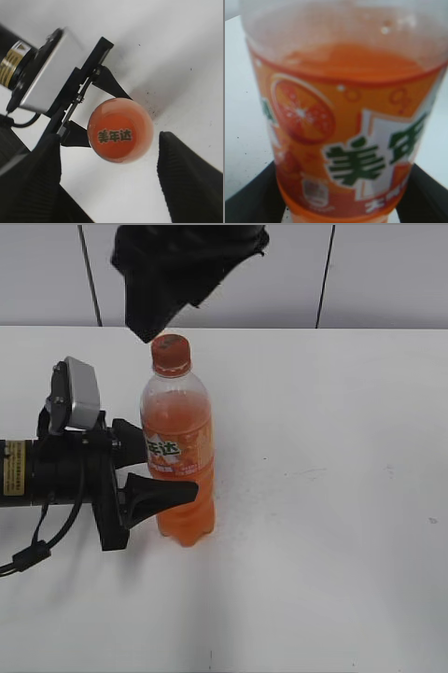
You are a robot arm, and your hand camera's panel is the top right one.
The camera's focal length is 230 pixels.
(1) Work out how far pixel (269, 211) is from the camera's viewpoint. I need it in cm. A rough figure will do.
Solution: About 9 cm.
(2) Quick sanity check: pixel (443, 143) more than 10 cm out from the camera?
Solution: Yes.
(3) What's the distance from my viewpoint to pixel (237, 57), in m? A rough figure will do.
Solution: About 0.37 m.
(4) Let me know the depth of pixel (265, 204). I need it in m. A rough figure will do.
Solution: About 0.09 m.
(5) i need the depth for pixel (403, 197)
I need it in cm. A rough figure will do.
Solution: About 10 cm.
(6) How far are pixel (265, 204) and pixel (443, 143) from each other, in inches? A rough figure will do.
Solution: About 9 in.
